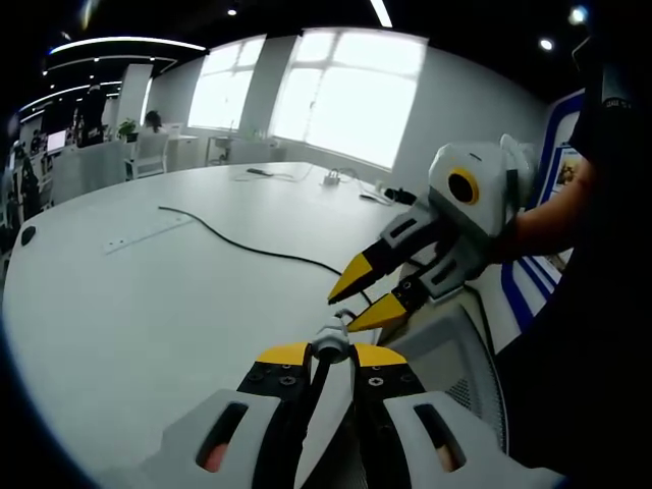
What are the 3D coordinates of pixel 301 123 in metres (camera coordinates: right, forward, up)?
(-0.398, 2.603, 1.697)

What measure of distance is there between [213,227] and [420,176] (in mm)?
2250

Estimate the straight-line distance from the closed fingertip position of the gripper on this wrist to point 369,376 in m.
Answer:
0.043

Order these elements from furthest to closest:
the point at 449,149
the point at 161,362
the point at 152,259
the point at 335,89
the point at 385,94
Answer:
the point at 335,89 > the point at 385,94 > the point at 152,259 > the point at 161,362 > the point at 449,149

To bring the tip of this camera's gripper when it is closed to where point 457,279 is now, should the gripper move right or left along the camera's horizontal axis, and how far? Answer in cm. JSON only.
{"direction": "right", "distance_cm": 9.4}

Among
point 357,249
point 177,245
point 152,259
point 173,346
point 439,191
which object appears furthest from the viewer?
point 357,249

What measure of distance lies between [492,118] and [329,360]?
2.767 meters

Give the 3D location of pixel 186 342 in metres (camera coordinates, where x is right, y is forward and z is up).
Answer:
(-0.211, 0.244, -0.141)

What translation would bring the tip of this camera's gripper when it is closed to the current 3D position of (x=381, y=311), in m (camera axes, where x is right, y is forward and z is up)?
(0.035, 0.039, 0.010)

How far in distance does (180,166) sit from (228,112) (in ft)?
4.135

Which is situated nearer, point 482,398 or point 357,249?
point 482,398

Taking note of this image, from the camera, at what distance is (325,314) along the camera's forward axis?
0.390 meters

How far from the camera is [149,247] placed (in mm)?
382

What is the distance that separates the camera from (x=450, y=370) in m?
0.202

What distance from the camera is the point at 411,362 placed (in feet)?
0.885

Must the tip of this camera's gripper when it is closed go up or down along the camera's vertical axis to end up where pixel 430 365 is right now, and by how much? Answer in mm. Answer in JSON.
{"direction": "down", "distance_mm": 102}

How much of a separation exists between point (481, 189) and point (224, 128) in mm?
4124

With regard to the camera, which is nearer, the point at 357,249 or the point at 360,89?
the point at 357,249

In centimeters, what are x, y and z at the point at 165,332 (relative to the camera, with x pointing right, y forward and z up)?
(-25.2, 24.0, -13.1)

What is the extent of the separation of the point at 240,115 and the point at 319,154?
1.650 m

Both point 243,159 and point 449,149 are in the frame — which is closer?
point 449,149

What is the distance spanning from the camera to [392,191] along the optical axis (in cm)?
162.3

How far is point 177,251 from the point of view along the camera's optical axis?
0.410m

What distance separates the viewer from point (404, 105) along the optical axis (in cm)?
198.7

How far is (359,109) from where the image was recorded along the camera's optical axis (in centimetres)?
223.3

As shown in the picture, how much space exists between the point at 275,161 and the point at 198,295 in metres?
2.869

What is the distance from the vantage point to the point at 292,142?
2.704 m
